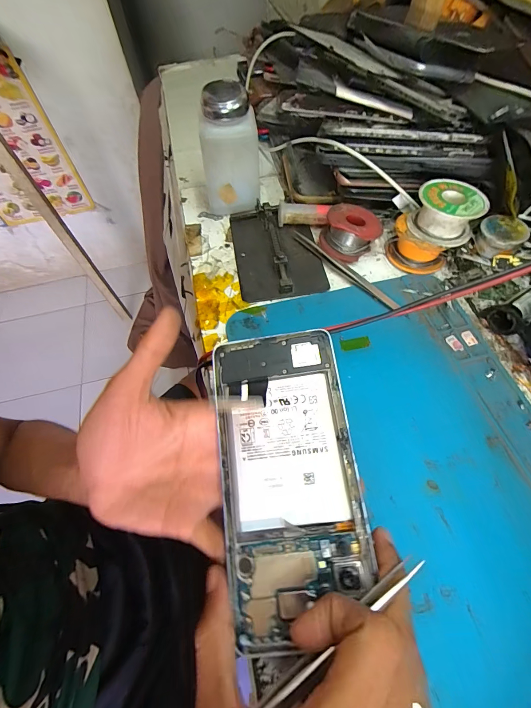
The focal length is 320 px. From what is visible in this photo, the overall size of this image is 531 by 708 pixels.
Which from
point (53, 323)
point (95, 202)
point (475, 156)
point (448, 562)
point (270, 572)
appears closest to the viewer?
point (270, 572)

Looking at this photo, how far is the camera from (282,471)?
0.173m

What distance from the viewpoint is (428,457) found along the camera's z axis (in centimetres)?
21.3

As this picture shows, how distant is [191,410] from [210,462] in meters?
0.033

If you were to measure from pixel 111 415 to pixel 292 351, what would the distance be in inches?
4.47

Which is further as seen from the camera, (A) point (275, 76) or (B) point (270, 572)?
(A) point (275, 76)

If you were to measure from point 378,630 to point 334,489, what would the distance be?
6.1cm

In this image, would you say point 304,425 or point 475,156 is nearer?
point 304,425

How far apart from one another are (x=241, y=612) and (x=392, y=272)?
0.277m

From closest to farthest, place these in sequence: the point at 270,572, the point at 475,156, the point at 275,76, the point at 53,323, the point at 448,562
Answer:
1. the point at 270,572
2. the point at 448,562
3. the point at 475,156
4. the point at 275,76
5. the point at 53,323

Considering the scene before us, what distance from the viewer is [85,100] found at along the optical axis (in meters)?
1.109

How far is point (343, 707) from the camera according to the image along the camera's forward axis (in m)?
0.101

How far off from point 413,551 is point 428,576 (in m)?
0.013

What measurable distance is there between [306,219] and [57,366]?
1.776 meters

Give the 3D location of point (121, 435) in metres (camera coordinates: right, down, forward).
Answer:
(-0.087, 0.049, 0.193)

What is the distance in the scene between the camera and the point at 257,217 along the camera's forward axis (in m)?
0.333

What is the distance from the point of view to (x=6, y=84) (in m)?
1.008

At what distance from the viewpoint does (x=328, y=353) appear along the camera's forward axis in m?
0.189

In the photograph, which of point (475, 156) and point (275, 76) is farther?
point (275, 76)

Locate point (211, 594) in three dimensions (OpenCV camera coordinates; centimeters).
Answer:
(-2.6, 11.8, 15.6)

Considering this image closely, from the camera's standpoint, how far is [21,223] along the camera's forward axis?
135.2 centimetres

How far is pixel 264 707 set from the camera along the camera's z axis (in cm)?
11.8

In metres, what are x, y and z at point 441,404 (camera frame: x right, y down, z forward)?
(0.128, 0.037, 0.232)
